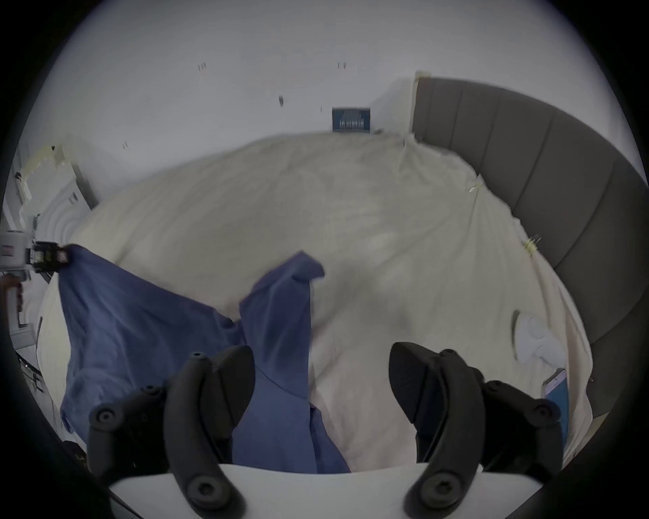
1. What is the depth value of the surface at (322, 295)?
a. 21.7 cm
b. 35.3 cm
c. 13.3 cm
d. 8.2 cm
a.
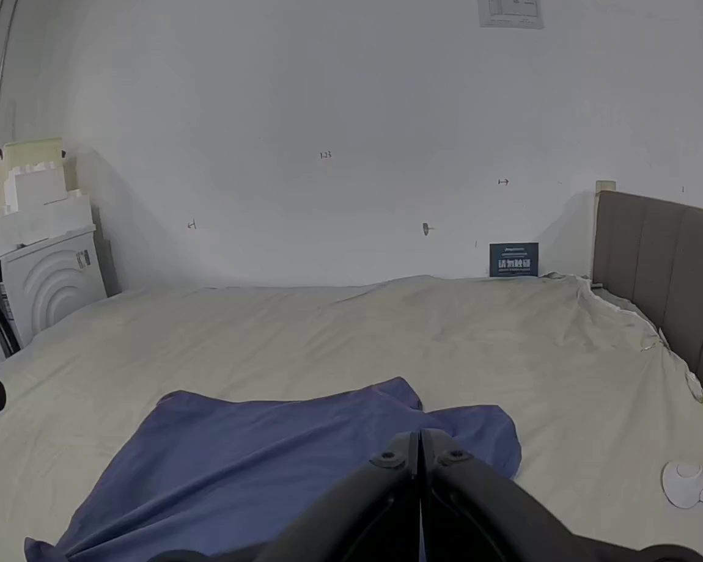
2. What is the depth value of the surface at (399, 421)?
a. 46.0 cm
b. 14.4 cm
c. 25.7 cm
a.
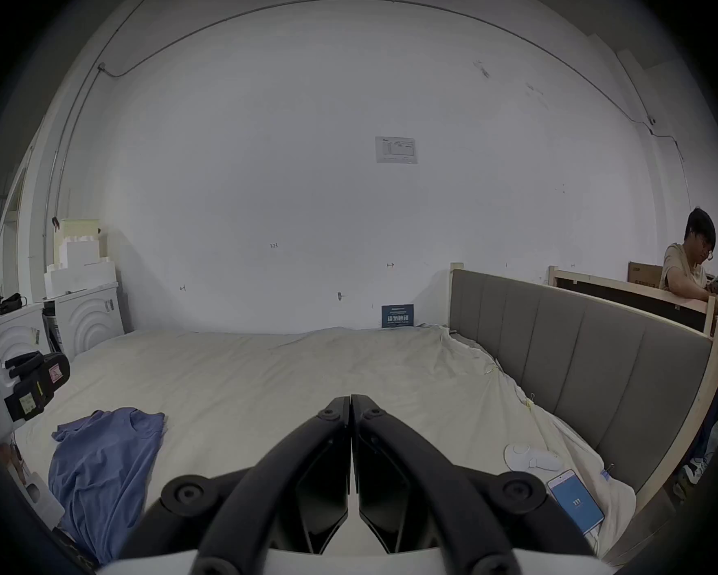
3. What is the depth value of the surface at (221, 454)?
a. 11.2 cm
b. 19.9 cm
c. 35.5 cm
c.
